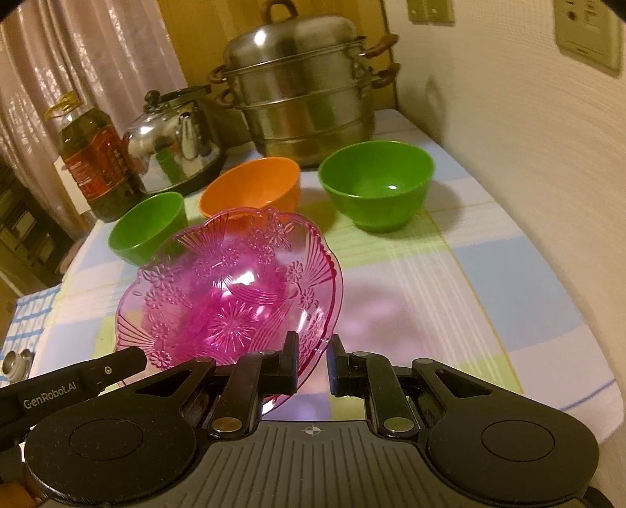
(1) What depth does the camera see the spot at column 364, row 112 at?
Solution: 18.5 inches or so.
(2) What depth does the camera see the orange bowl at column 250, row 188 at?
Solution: 17.5 inches or so.
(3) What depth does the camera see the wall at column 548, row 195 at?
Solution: 10.1 inches or so.
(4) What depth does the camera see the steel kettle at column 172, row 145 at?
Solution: 20.2 inches or so.
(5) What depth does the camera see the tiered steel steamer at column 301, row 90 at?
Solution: 16.0 inches or so.
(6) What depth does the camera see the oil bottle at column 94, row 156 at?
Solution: 19.3 inches or so.
